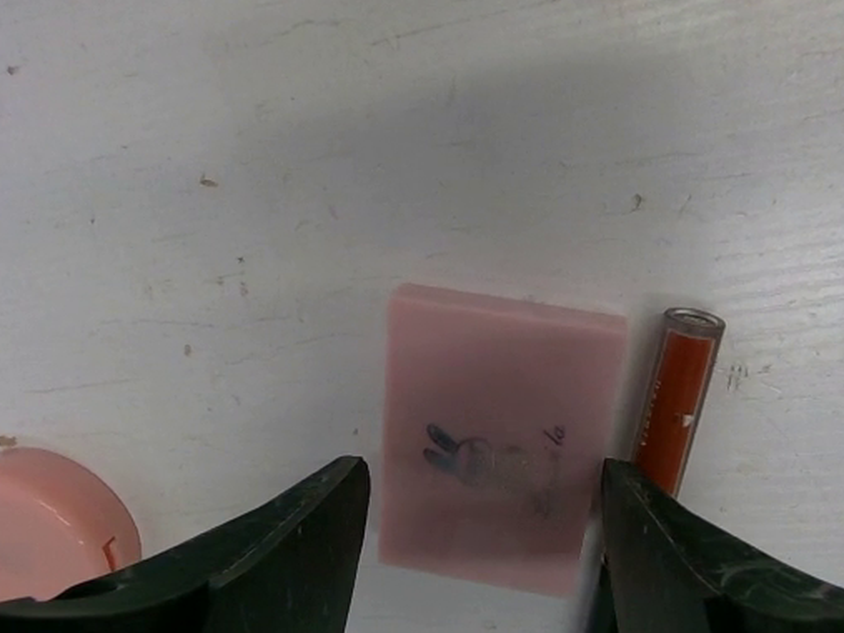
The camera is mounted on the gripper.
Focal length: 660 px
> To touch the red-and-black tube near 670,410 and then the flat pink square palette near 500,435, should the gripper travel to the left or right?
Left.
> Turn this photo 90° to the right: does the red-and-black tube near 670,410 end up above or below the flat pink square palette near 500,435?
Below.
